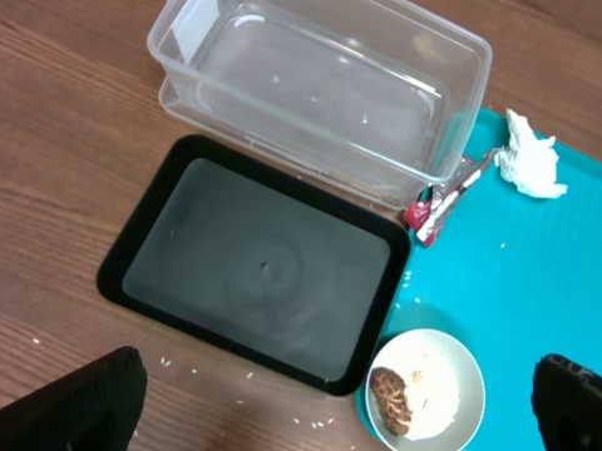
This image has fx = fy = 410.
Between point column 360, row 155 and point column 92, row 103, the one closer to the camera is point column 360, row 155.
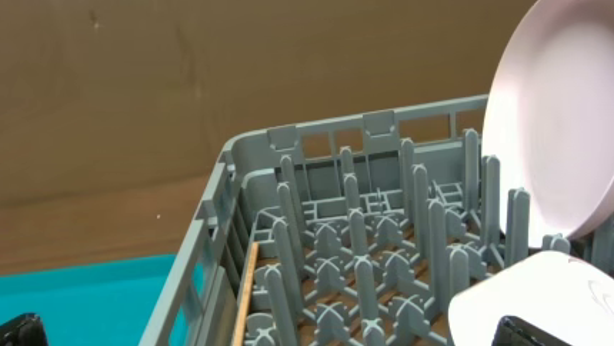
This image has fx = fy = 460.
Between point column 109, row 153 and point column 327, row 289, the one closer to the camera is point column 327, row 289.
